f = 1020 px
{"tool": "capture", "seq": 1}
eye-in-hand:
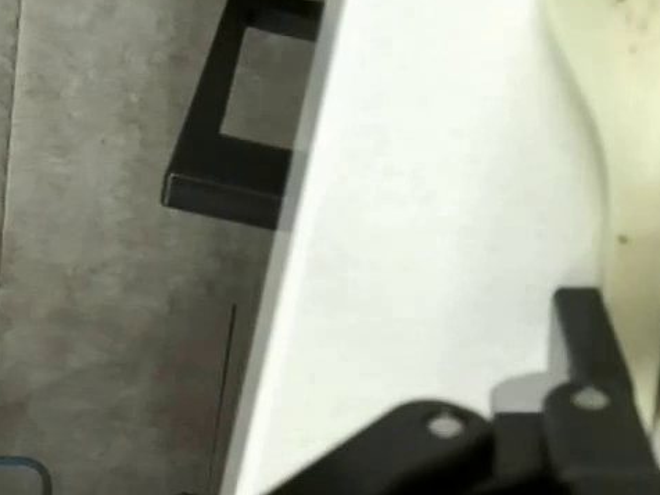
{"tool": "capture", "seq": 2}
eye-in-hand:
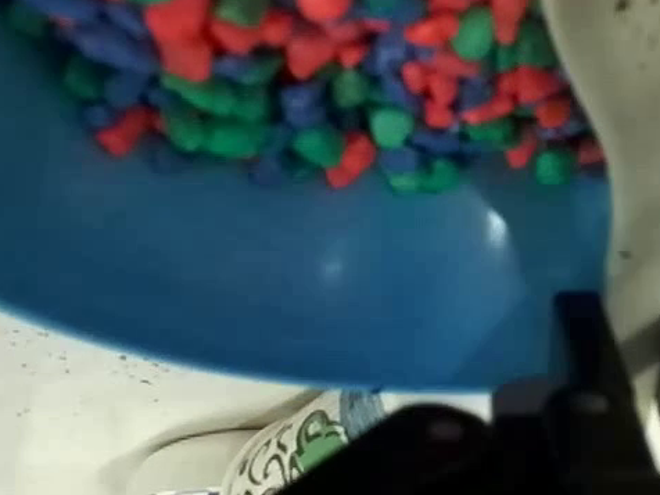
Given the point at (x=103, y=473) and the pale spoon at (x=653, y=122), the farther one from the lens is the point at (x=103, y=473).
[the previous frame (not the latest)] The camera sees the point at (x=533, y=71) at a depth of 14.7 centimetres.
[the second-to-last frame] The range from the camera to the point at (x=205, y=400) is 121.5 centimetres.
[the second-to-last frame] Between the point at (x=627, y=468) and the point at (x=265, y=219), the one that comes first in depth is the point at (x=627, y=468).
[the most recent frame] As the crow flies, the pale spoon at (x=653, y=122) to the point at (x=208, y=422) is 30.8 centimetres.
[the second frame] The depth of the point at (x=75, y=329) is 13.5 centimetres.
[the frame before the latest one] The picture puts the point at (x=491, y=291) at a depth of 16.4 centimetres.
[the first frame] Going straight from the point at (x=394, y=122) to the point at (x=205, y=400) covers 109.3 centimetres.
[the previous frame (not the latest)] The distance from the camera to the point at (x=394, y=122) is 15.1 centimetres.
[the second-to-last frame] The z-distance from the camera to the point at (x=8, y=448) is 124.6 centimetres.
